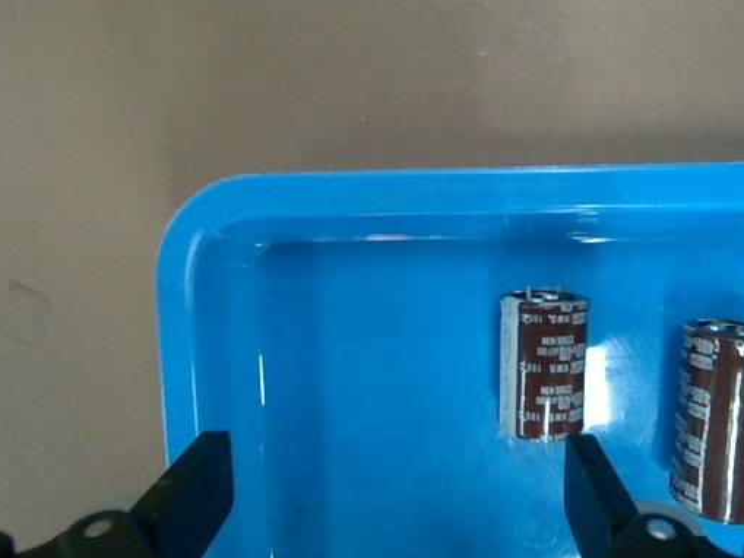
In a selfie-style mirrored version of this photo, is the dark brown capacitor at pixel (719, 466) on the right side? no
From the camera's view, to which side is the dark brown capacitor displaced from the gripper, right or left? right
